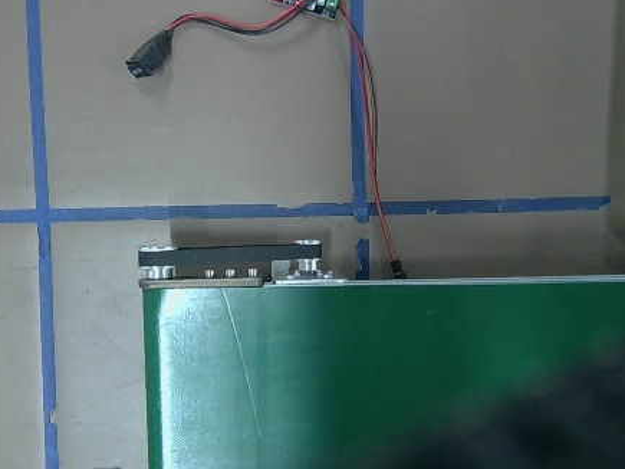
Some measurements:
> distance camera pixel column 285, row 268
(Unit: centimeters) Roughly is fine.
About 45 cm from the camera.
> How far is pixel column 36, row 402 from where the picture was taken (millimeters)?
Pixel column 36, row 402 sits about 497 mm away.
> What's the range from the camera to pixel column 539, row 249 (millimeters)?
Roughly 508 mm from the viewpoint.
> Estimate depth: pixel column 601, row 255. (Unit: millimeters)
Pixel column 601, row 255 sits about 511 mm away.
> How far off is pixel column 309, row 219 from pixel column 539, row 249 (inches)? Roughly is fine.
It comes to 7 in.
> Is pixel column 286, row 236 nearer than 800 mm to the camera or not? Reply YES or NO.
YES
